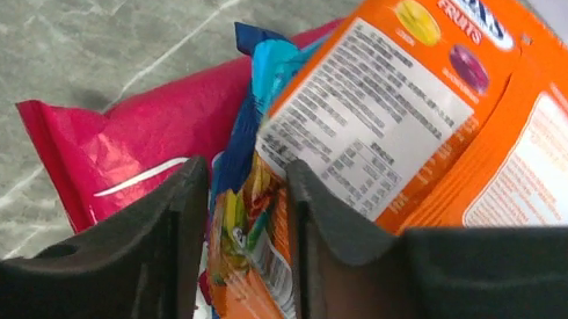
Compared with the blue packet at pixel (261, 69), the red packet at pixel (135, 138) sits to the left in the photo.
Since the red packet at pixel (135, 138) won't move, the orange packet at pixel (443, 102) must go to the left in the image to meet it.
For the blue packet at pixel (261, 69) versus the red packet at pixel (135, 138) in the camera frame, the vertical direction is up.
